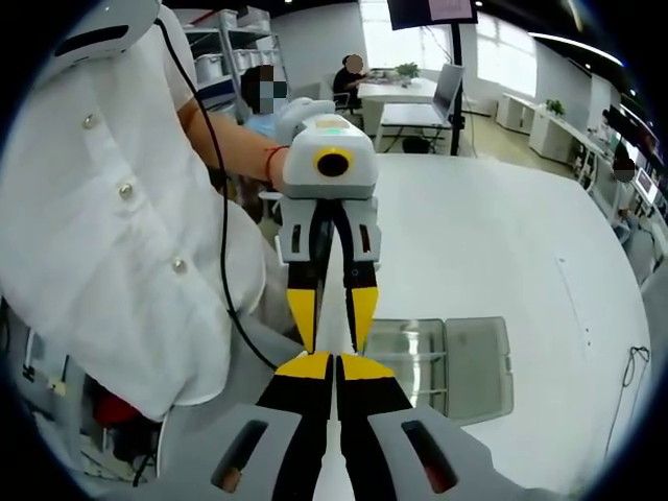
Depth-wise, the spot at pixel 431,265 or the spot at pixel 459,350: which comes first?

spot at pixel 459,350

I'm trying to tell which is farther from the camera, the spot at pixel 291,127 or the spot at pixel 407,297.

spot at pixel 407,297

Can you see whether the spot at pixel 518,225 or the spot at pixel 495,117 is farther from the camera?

spot at pixel 495,117

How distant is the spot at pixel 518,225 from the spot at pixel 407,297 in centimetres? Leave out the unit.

38.2

